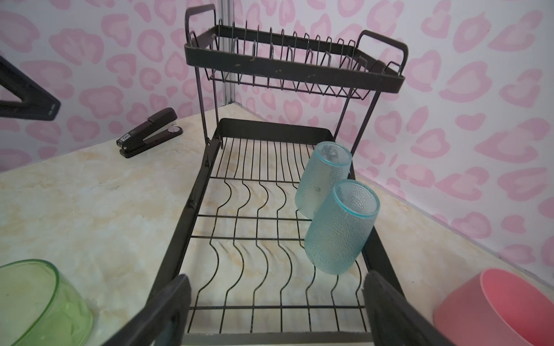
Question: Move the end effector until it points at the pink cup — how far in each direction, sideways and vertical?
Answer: 22.5 cm right / 13.3 cm down

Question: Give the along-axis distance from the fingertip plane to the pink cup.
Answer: 5.2 cm

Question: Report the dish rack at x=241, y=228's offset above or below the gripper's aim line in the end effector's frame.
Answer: 13.3 cm down

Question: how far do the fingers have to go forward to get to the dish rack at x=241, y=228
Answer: 18.8 cm

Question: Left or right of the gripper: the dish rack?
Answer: left

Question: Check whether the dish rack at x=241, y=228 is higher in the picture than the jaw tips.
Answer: yes

